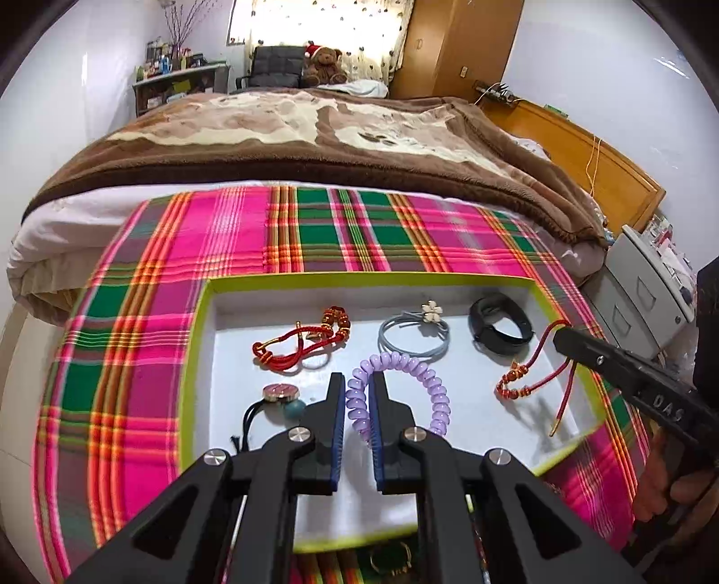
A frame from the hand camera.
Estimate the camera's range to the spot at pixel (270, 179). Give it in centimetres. 39.7 centimetres
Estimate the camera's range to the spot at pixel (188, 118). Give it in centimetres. 60.8 centimetres
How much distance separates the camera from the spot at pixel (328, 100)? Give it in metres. 1.158 metres
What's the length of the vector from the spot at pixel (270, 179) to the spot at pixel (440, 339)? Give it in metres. 0.366 metres
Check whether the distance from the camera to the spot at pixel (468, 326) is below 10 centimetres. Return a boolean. False
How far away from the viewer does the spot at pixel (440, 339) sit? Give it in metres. 0.197 metres
